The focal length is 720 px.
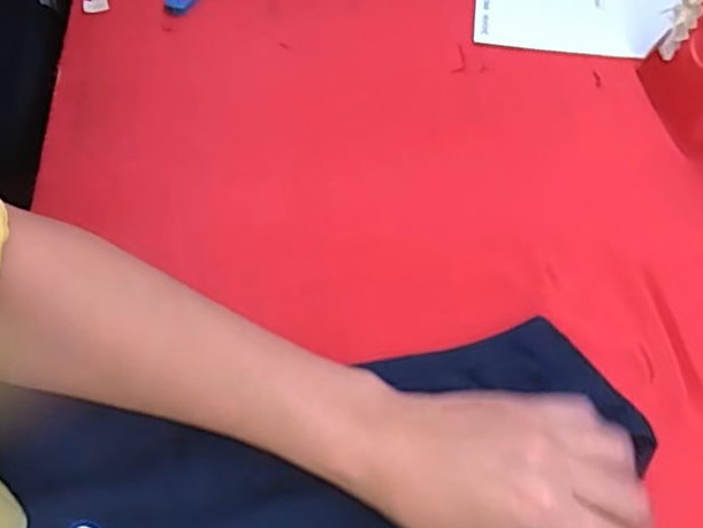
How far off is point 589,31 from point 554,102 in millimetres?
83

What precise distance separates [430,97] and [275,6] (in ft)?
0.488

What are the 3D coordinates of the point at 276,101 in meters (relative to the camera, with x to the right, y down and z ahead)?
(-0.055, -0.119, 0.520)

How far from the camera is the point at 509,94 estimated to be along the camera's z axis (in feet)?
1.712

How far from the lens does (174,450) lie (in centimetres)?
39.7

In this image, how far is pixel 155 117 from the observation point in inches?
20.11

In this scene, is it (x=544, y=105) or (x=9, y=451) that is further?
(x=544, y=105)

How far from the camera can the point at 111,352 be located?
32.8cm

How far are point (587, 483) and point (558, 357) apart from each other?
0.359 ft

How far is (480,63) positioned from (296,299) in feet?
0.776

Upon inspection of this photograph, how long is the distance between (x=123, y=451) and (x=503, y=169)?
290mm

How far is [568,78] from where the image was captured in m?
0.534

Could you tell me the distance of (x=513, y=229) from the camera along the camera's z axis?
45.9 centimetres

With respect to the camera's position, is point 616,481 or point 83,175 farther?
point 83,175

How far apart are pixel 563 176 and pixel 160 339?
28.7 cm

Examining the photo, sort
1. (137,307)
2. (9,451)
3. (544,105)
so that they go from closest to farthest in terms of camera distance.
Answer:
(137,307) < (9,451) < (544,105)

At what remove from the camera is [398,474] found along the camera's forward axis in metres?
0.336

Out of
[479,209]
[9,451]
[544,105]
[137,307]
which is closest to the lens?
[137,307]

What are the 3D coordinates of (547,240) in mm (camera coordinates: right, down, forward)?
(117, -16, 460)

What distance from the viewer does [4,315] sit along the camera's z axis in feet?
1.041

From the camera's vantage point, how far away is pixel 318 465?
13.64 inches

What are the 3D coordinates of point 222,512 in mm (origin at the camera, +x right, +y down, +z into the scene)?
(-68, 128, 390)

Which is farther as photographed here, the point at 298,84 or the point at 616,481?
the point at 298,84
